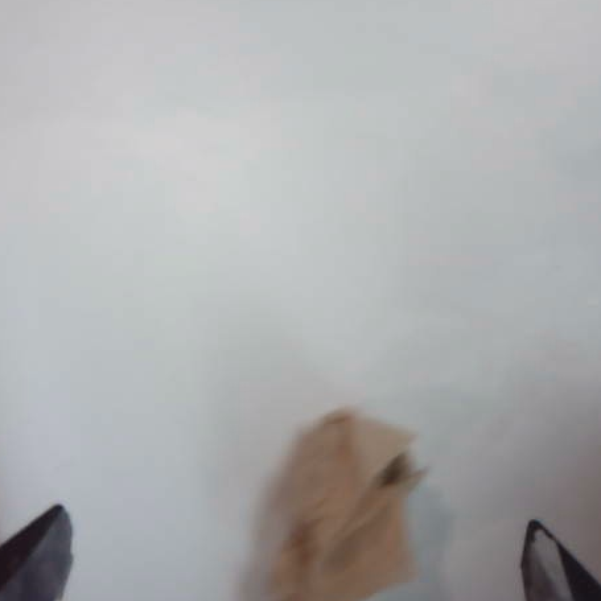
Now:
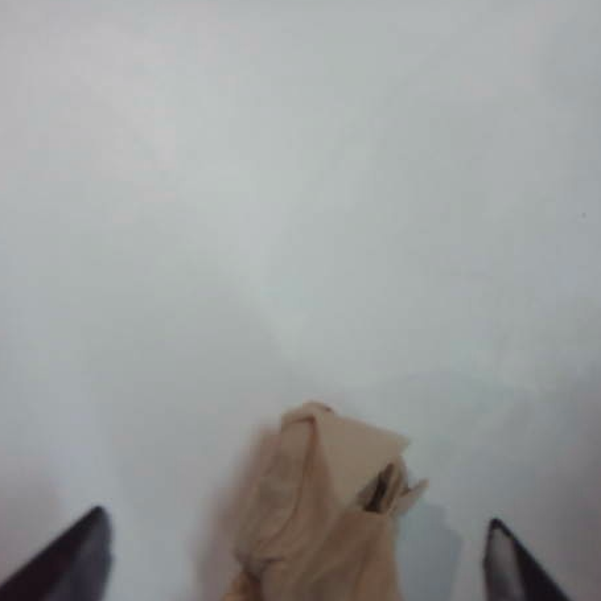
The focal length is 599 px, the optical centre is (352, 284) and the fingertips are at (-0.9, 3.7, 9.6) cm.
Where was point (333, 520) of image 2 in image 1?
[361, 491]
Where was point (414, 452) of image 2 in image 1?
[420, 444]
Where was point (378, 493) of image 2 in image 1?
[392, 473]
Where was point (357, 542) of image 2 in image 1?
[377, 508]
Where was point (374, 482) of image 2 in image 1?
[389, 466]
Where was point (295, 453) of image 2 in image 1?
[330, 444]
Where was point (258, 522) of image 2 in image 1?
[304, 494]
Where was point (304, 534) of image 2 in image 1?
[339, 501]
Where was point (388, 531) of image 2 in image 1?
[400, 501]
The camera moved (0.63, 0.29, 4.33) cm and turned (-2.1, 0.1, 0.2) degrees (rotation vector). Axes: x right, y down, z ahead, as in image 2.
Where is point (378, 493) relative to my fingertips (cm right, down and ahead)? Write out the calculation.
In image 1: (392, 473)
Lens distortion: small
With the camera's turn undone = (392, 473) rotated by (2.1, -0.1, -0.2) degrees = (391, 449)
Parallax in y = 449 - 493 = -44 px
Pixels from centre = 449 - 284 = 165 px
Depth = (focal length × move down - pixels from centre × move ahead) / parallax = (599 × 0.29 - 165 × 4.33) / (-44) = (173.71 - 714.45) / (-44) = -540.74 / (-44) = 12.3 cm
Right of the camera = (x - centre x) × depth / focal length = (378 - 352) × 12.3 / 599 = 0.5 cm
Down from the camera = (y - centre y) × depth / focal length = (493 - 284) × 12.3 / 599 = 4.3 cm
Offset = (right, down, depth) - fingertips = (0.5, 4.3, 12.3) - (-0.9, 3.7, 9.6) = (1.4, 0.6, 2.7) cm
Between the fingers? no
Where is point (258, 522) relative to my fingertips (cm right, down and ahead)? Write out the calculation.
In image 1: (304, 494)
Lens distortion: small
With the camera's turn undone = (304, 494) rotated by (2.1, -0.1, -0.2) degrees = (304, 470)
Parallax in y = 470 - 522 = -52 px
Pixels from centre = 470 - 284 = 186 px
Depth = (focal length × move down - pixels from centre × move ahead) / parallax = (599 × 0.29 - 186 × 4.33) / (-52) = (173.71 - 805.38) / (-52) = -631.67 / (-52) = 12.1 cm
Right of the camera = (x - centre x) × depth / focal length = (258 - 352) × 12.1 / 599 = -1.9 cm
Down from the camera = (y - centre y) × depth / focal length = (522 - 284) × 12.1 / 599 = 4.8 cm
Offset = (right, down, depth) - fingertips = (-1.9, 4.8, 12.1) - (-0.9, 3.7, 9.6) = (-1.0, 1.1, 2.5) cm
Between the fingers? no
